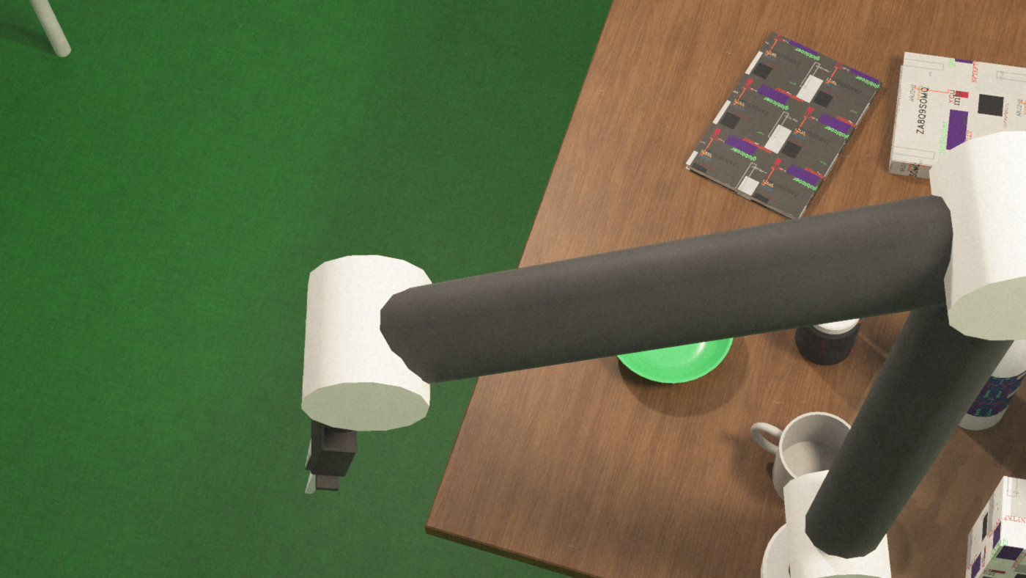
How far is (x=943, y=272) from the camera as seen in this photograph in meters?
1.156

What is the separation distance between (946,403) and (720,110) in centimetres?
87.5

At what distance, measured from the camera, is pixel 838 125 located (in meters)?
2.129

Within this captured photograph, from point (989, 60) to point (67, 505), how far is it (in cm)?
154.2

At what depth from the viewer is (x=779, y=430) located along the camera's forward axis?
6.183 feet

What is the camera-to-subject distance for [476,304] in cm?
129.4

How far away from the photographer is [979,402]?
1.883m

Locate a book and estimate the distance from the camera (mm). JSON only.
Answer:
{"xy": [784, 126], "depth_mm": 2132}

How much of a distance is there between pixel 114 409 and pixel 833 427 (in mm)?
1318

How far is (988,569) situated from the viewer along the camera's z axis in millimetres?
1766

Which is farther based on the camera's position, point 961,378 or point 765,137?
point 765,137

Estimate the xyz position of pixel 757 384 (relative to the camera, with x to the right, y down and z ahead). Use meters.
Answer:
(0.286, 0.112, 1.991)

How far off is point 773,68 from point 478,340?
100.3cm

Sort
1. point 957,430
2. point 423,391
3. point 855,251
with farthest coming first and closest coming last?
point 957,430
point 423,391
point 855,251

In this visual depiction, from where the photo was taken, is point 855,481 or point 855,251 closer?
point 855,251

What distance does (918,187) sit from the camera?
82.61 inches

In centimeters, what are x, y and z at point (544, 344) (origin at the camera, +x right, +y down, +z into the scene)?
(2.4, 4.1, 127.6)

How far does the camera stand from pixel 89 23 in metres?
3.099
